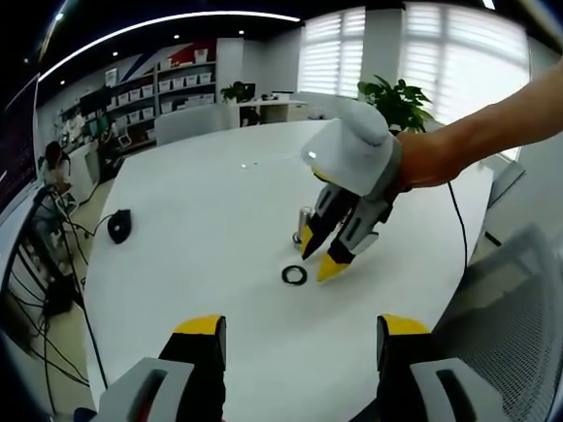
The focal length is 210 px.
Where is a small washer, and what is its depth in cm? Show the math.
Pixel: (290, 268)
Edge pixels: (281, 275), (307, 275)
Span in pixels = 307 − 281 = 26 px
True span ≈ 3.5 cm
Depth = focal length × true span ÷ span in pixels = 210 × 3.5 ÷ 26 = 28.3 cm
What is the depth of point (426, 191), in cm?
52.8
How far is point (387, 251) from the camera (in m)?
0.325
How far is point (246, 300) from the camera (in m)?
0.246
